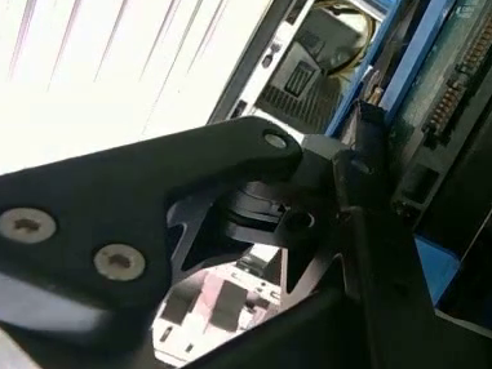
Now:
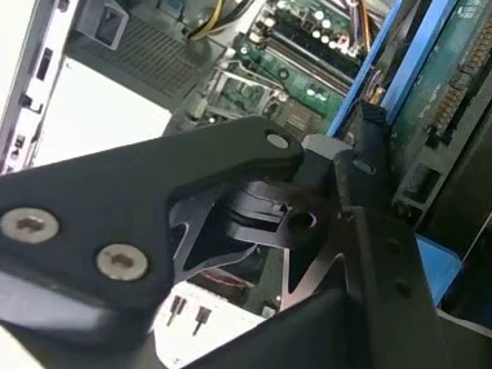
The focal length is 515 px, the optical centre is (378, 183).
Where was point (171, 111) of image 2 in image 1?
hidden
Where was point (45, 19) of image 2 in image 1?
[248, 75]
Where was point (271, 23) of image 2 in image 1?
hidden
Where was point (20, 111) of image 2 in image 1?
hidden
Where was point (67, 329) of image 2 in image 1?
on the gripper
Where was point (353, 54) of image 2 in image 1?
hidden
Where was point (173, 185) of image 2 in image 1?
on the gripper
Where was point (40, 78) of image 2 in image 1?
hidden
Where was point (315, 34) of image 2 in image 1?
hidden
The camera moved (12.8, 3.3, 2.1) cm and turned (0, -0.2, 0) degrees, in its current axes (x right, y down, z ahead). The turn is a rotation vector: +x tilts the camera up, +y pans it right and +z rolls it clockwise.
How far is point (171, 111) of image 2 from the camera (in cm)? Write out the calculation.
Match in image 1: hidden, so can't triangulate
Depth ≈ 37.8 cm
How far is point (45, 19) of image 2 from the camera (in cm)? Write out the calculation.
Match in image 1: (248, 75)
Lens distortion: too large to triangulate
Depth ≈ 32.9 cm
